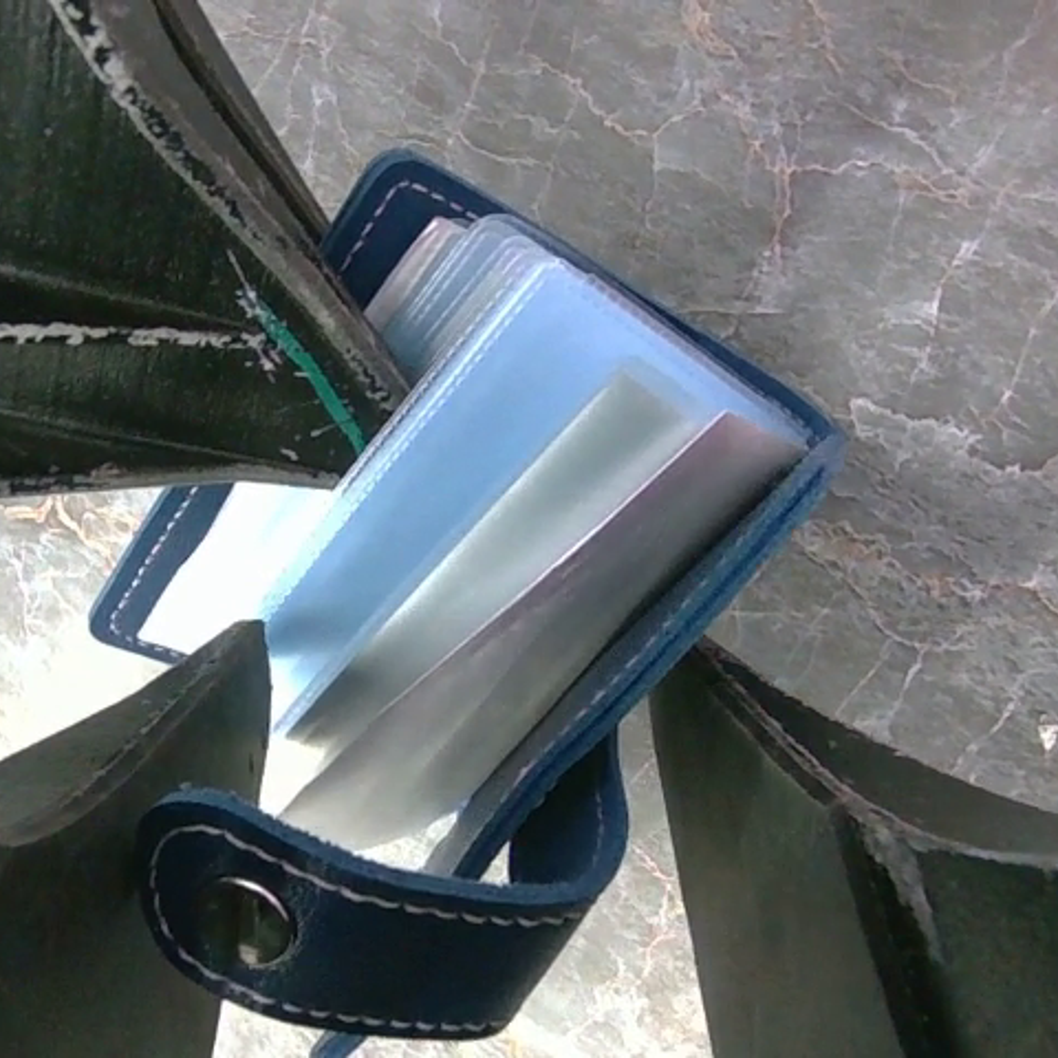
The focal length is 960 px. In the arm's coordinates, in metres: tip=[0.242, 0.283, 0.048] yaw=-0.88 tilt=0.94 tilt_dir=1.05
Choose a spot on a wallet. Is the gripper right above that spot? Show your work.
Wallet: pixel (483, 589)
Spot straight below the gripper: (458, 638)
Gap right in the image ≈ 0.015 m
Gap up in the image ≈ 0.010 m
Image right, in the arm's axes = (cos(yaw), sin(yaw)) = (cos(-0.88), sin(-0.88)) = (0.637, -0.771)
Image up, in the arm's axes = (-sin(yaw), cos(yaw)) = (0.771, 0.637)
Move = gap right × image right + gap up × image up = 0.015 × (0.637, -0.771) + 0.010 × (0.771, 0.637) = (0.017, -0.005) m
New position = tip + move = (0.242, 0.283) + (0.017, -0.005) = (0.259, 0.278) m
Length of the move = √(0.017² + (-0.005)²) = 0.018 m
Lined up (within 0.02 m)? 0.018 < 0.02, so yes
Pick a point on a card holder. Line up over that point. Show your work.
Card holder: pixel (393, 924)
Spot straight below the gripper: (458, 638)
Gap right in the image ≈ 0.024 m, after correcting for the viewing angle (in raw pixels, the point is left of the landing spot)
Gap up in the image ≈ -0.017 m
Image right, in the arm's axes = (cos(yaw), sin(yaw)) = (cos(-0.88), sin(-0.88)) = (0.637, -0.771)
Image up, in the arm's axes = (-sin(yaw), cos(yaw)) = (0.771, 0.637)
Move = gap right × image right + gap up × image up = 0.024 × (0.637, -0.771) + (-0.017) × (0.771, 0.637) = (0.002, -0.029) m
New position = tip + move = (0.242, 0.283) + (0.002, -0.029) = (0.244, 0.254) m
Length of the move = √(0.002² + (-0.029)²) = 0.029 m
Lined up before the move (within 0.02 m)? 0.029 ≥ 0.02, so no
